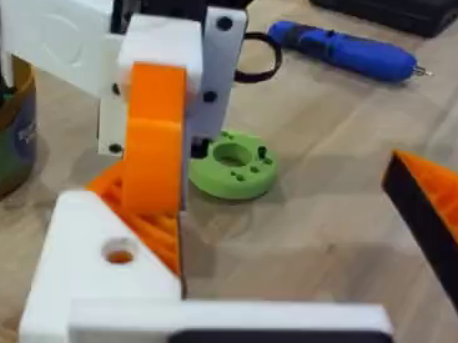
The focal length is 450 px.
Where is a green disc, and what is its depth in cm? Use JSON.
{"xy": [232, 173], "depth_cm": 41.6}
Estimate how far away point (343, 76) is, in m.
0.619
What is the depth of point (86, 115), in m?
0.523
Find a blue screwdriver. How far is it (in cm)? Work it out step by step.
Location: (373, 59)
Edges: (269, 29), (430, 75)
Size in pixels = sqrt((430 - 269)**2 + (75 - 29)**2) = 167 px
Real size ~ 23.2 cm
Depth = focal length * real size / size in pixels = 450 * 23.2 / 167 = 62.5 cm
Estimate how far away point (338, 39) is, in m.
0.624
